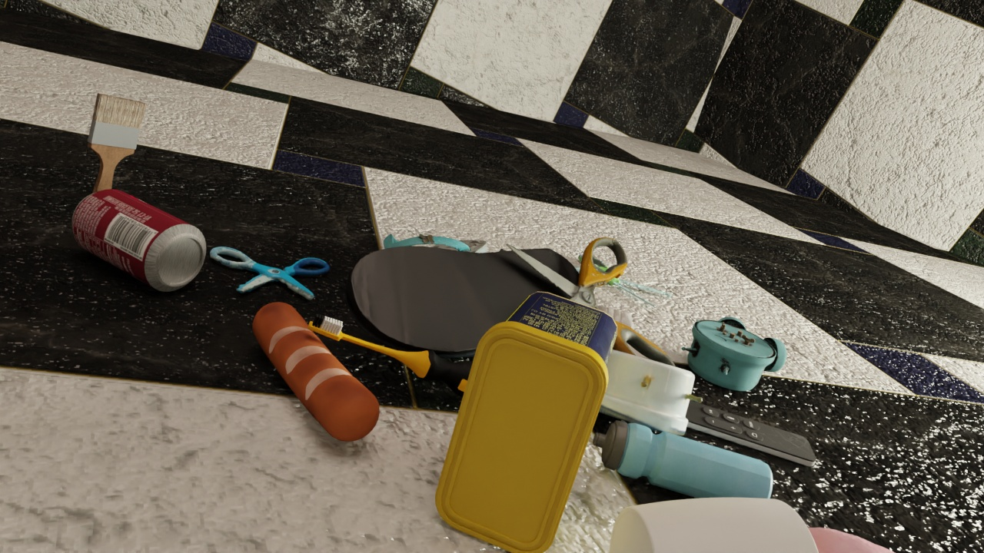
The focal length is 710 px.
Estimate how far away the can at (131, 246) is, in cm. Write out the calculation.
Opposite edges: (75, 208), (200, 270)
Actual span parallel to the image plane ≈ 12.6 cm
Span in pixels = √((200 − 75)² + (270 − 208)²) = 140 px
Depth = focal length × actual span / span in pixels = 710 × 12.6 / 140 = 63.9 cm
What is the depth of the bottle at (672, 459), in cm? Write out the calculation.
Opposite edges: (593, 439), (772, 492)
Actual span parallel to the image plane ≈ 13.9 cm
Span in pixels = √((772 − 593)² + (492 − 439)²) = 187 px
Depth = focal length × actual span / span in pixels = 710 × 13.9 / 187 = 52.8 cm
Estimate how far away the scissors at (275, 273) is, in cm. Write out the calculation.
Opposite edges: (208, 254), (329, 269)
Actual span parallel to the image plane ≈ 12.3 cm
Span in pixels = √((329 − 208)² + (269 − 254)²) = 122 px
Depth = focal length × actual span / span in pixels = 710 × 12.3 / 122 = 71.6 cm
